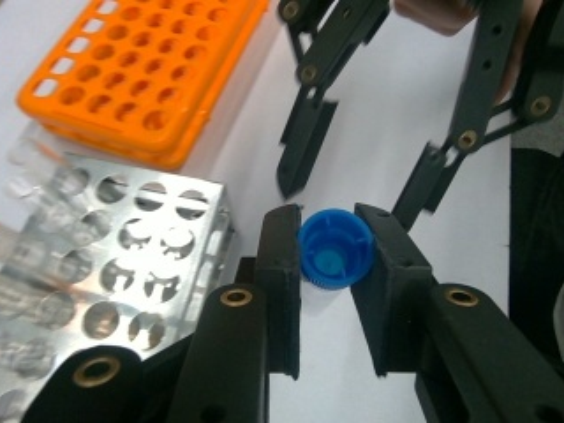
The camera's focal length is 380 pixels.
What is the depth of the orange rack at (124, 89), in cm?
30.0
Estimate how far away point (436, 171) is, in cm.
13.4
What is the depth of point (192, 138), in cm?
29.3
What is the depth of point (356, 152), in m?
0.32
